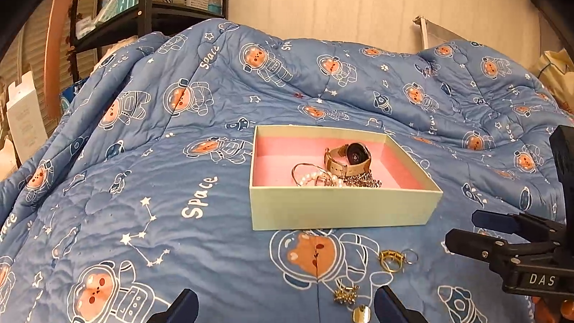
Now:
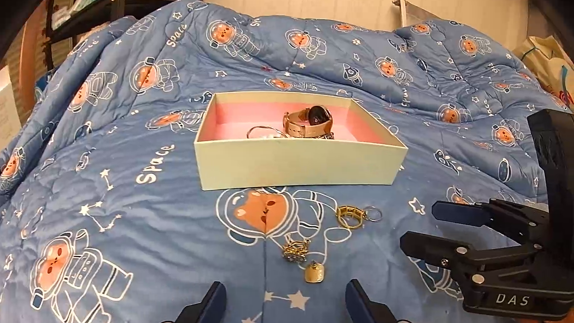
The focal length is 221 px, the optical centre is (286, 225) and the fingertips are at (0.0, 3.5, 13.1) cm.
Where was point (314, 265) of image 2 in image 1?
[362, 307]
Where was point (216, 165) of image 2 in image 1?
[270, 209]
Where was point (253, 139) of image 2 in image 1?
[305, 186]
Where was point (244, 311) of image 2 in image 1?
out of view
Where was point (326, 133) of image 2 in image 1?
[365, 171]
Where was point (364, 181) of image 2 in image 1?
[402, 223]
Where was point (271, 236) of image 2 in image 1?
[323, 280]
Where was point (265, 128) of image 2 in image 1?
[308, 165]
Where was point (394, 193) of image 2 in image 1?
[428, 234]
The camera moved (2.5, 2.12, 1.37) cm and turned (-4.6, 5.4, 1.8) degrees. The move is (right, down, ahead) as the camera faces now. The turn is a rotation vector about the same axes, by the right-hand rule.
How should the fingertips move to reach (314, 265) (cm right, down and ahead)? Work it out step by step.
In image 1: (362, 307)
Lens distortion: too large to triangulate
Depth by eye ≈ 14.3 cm
Right of the camera = (x - centre x) · depth / focal length = (314 - 286) · 14.3 / 221 = 1.8 cm
Down from the camera = (y - centre y) · depth / focal length = (265 - 225) · 14.3 / 221 = 2.6 cm
From the fingertips = (right, down, depth) - fingertips = (1.8, 2.6, 14.3) - (0.0, 3.5, 13.1) = (1.8, -0.9, 1.2) cm
Between the fingers? maybe
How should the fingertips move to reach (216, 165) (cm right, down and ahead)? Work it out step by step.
In image 1: (270, 209)
Lens distortion: too large to triangulate
Depth by eye ≈ 17.1 cm
Right of the camera ≈ -5.8 cm
Down from the camera ≈ -5.0 cm
From the fingertips = (right, down, depth) - fingertips = (-5.8, -5.0, 17.1) - (0.0, 3.5, 13.1) = (-5.8, -8.5, 4.0) cm
Between the fingers? no
